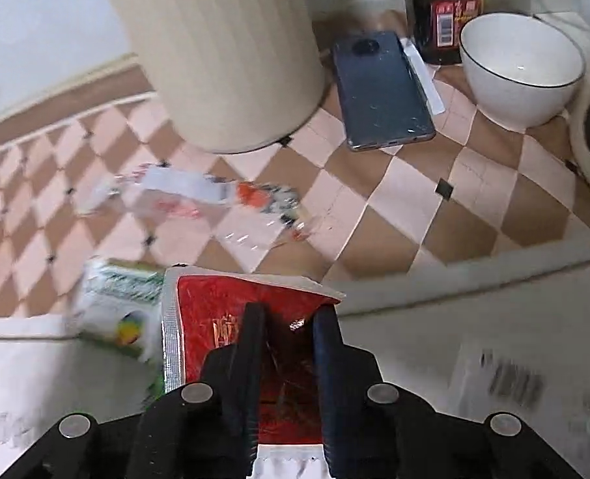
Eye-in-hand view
point (237, 410) depth value - 0.077 m
pixel of the red foil sachet - (226, 299)
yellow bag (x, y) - not visible
